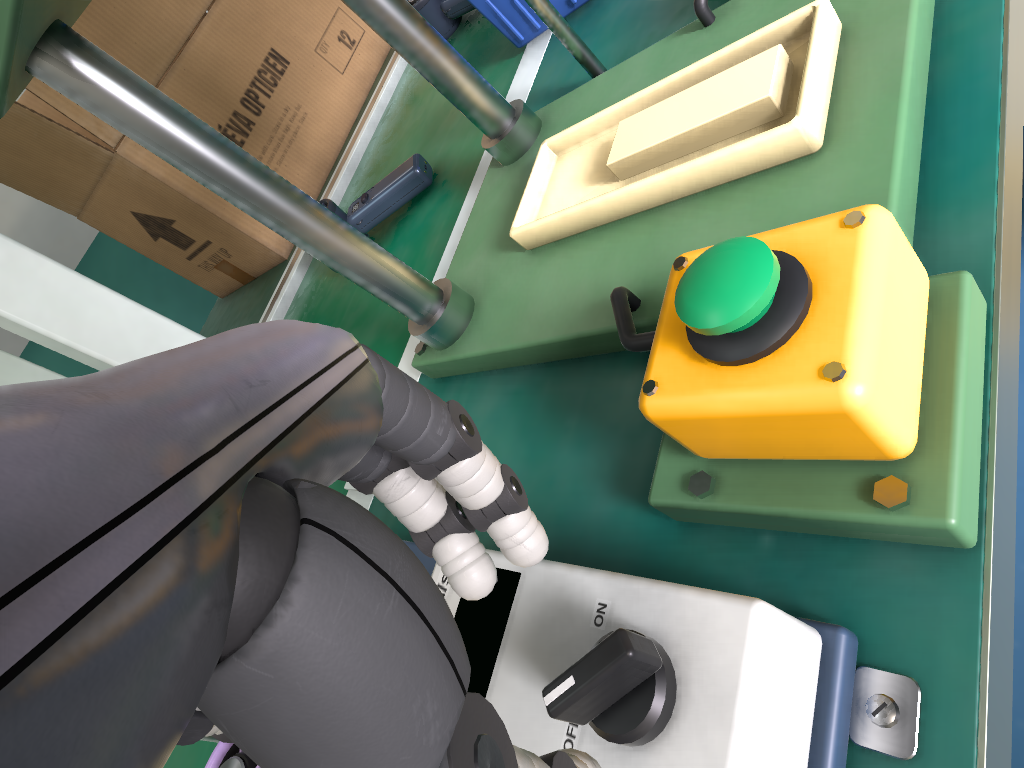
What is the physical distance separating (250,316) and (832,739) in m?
0.904

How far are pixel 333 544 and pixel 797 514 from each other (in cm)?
17.6

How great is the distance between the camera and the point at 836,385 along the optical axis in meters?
0.169

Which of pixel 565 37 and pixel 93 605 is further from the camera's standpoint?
pixel 565 37

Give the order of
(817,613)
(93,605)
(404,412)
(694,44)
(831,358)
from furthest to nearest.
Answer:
(694,44) > (817,613) > (831,358) > (404,412) > (93,605)

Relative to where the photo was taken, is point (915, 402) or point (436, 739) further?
point (915, 402)

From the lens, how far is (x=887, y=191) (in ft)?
0.781

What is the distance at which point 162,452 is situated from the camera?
0.063 metres

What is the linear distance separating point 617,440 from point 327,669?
0.808 feet

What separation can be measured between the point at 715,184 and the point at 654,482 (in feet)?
0.485

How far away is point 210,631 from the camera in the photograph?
6.1 centimetres

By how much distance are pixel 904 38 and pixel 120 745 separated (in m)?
0.336

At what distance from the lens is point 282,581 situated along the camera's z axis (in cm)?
7.2

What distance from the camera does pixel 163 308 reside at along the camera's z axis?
6.674 ft

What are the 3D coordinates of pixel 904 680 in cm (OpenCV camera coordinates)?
(11.2, 8.4, 18.3)

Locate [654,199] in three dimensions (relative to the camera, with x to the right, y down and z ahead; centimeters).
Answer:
(7.2, -9.3, 32.6)

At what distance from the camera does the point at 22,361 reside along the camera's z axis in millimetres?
648

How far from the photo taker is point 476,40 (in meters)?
0.783

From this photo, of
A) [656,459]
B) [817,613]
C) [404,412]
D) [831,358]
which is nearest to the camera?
[404,412]

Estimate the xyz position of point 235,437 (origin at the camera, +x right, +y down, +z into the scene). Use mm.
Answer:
(-32, 6, 75)

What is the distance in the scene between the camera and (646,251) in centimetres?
32.2

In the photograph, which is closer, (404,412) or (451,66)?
(404,412)

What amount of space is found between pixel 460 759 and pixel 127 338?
1.138ft
